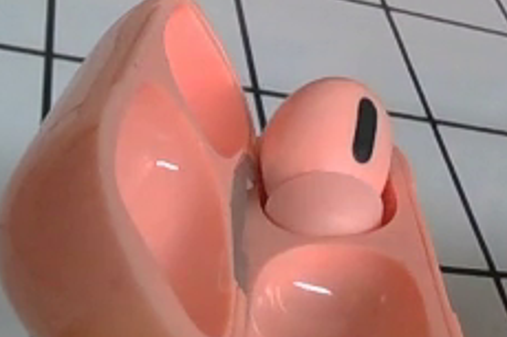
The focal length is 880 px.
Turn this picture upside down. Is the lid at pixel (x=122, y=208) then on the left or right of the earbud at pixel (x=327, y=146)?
right
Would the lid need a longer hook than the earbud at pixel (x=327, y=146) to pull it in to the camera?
no
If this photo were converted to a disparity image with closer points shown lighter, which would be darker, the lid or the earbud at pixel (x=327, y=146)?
the earbud
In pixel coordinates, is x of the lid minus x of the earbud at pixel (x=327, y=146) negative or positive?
negative
